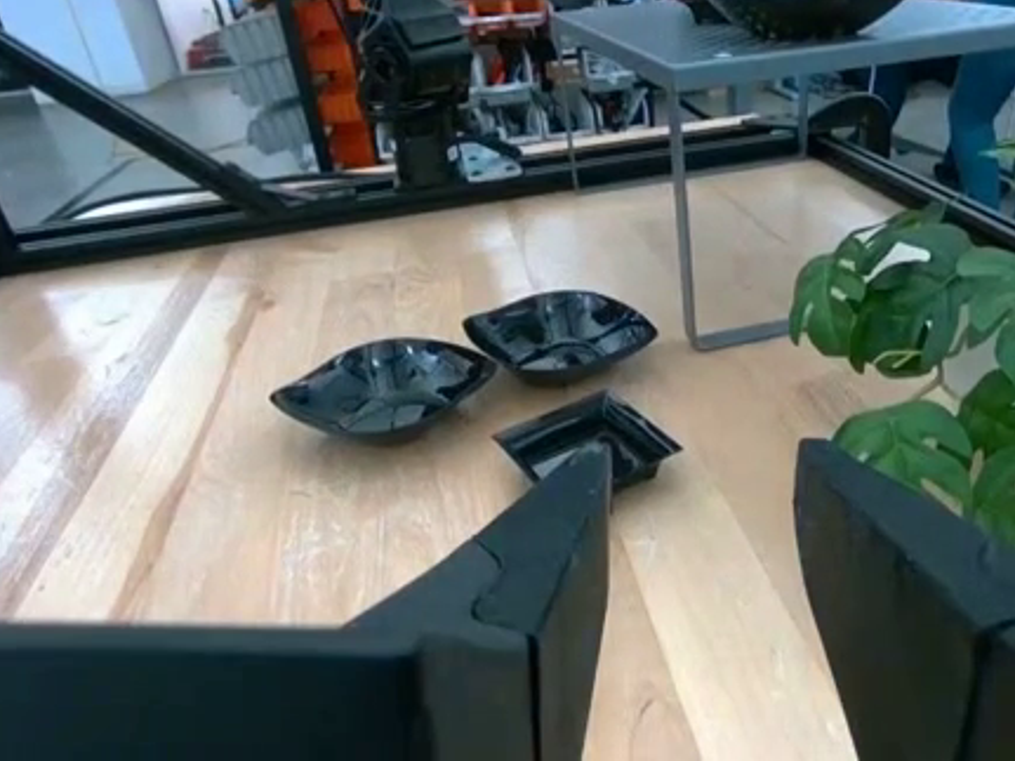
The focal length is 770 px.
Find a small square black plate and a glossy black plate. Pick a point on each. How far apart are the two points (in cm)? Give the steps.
Small square black plate: pixel (601, 420), depth ≈ 35.8 cm
Glossy black plate: pixel (392, 385), depth ≈ 38.1 cm
Gap in the image plane ≈ 10.7 cm
Depth gap = 38.1 − 35.8 = 2.3 cm
Distance = √(gap in the image plane² + depth gap²) = √(10.7² + 2.3²) = 10.9 cm
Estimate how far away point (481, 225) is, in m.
0.637
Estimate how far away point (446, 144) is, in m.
0.669
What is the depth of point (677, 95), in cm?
36.9
